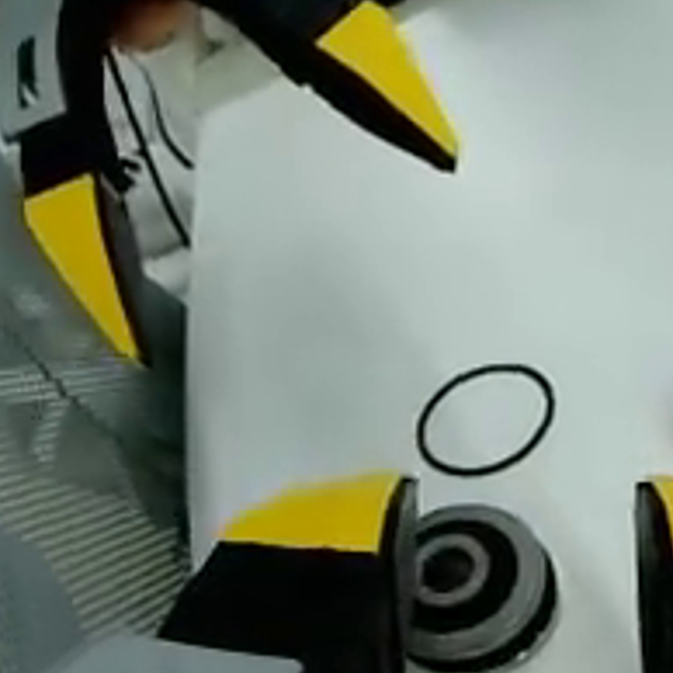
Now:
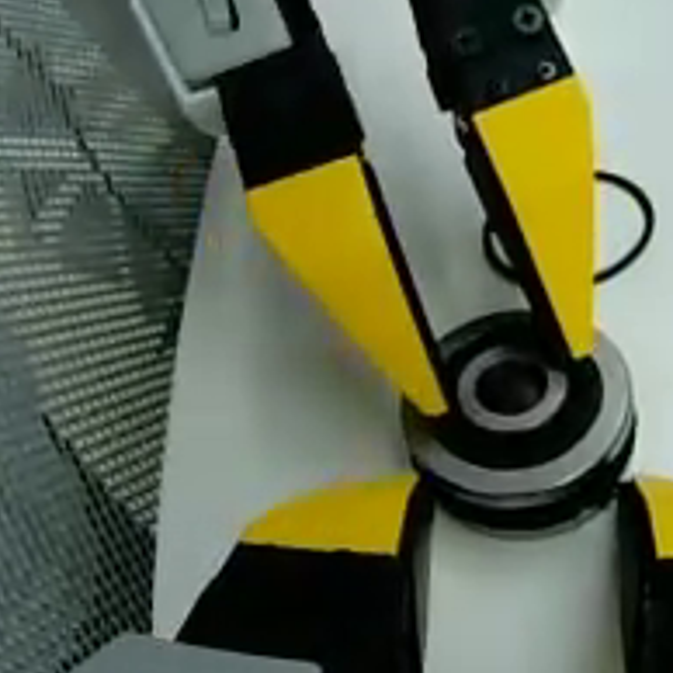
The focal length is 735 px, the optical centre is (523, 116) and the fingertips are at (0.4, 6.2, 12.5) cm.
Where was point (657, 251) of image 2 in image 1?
[557, 425]
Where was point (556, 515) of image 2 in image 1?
[496, 660]
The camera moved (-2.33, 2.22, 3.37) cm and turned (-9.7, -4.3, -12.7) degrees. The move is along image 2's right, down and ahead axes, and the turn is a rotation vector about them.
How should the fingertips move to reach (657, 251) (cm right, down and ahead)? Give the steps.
Match in image 1: (557, 425)
Lens distortion: large, but it mostly cancels out here
With the camera's turn undone = (557, 425) rotated by (9.7, 4.3, 12.7) degrees = (557, 294)
Disparity in x = 557 - 657 = -100 px
Pixels from centre = 557 - 523 = 34 px
Depth = (focal length × move right - pixels from centre × move ahead) / disparity = (735 × (-2.33) - 34 × 3.37) / (-100) = (-1712.55 - 114.58) / (-100) = -1827.13 / (-100) = 18.3 cm
Right of the camera = (x - centre x) × depth / focal length = (657 - 523) × 18.3 / 735 = 3.3 cm
Down from the camera = (y - centre y) × depth / focal length = (251 - 116) × 18.3 / 735 = 3.4 cm
Offset = (right, down, depth) - fingertips = (3.3, 3.4, 18.3) - (0.4, 6.2, 12.5) = (2.9, -2.8, 5.8) cm
Between the fingers? no
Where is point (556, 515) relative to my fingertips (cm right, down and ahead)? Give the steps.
Match in image 1: (496, 660)
Lens distortion: too large to triangulate
Estimated depth ≈ 11.0 cm
Right of the camera ≈ 0.5 cm
Down from the camera ≈ 6.7 cm
Offset = (right, down, depth) - fingertips = (0.5, 6.7, 11.0) - (0.4, 6.2, 12.5) = (0.1, 0.5, -1.5) cm
Between the fingers? yes
